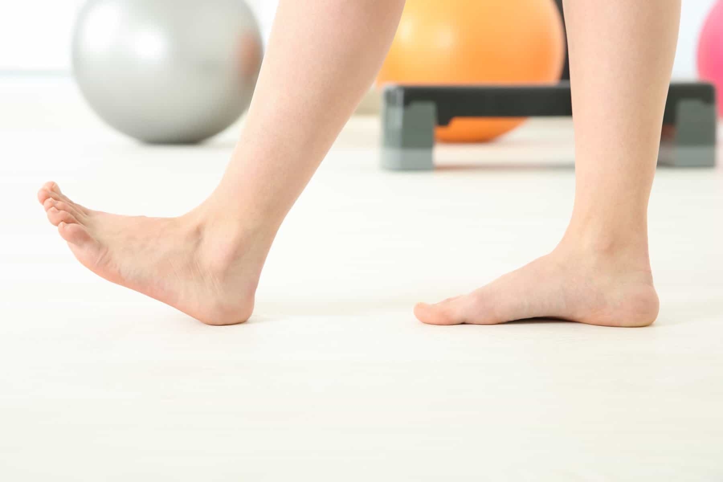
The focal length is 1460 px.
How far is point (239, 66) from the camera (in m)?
3.29
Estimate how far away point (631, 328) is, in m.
1.52
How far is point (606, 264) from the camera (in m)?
1.53
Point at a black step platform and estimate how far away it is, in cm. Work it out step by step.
Location: (532, 102)
Edges: (382, 116), (714, 122)
Span in pixels = √((714 − 382)² + (122 − 116)²) = 332 px
Real span ≈ 68.0 cm
Depth = focal length × real span ÷ span in pixels = 1460 × 68.0 ÷ 332 = 299.0 cm
